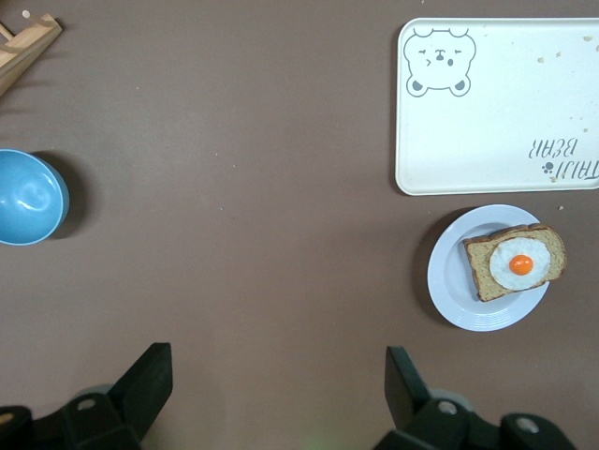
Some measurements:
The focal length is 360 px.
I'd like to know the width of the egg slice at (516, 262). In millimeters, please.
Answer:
100 millimeters
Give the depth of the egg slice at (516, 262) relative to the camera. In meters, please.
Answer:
0.577 meters
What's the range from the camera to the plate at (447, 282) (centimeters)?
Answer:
61.4 centimeters
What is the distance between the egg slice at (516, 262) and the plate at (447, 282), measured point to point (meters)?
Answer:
0.109 meters
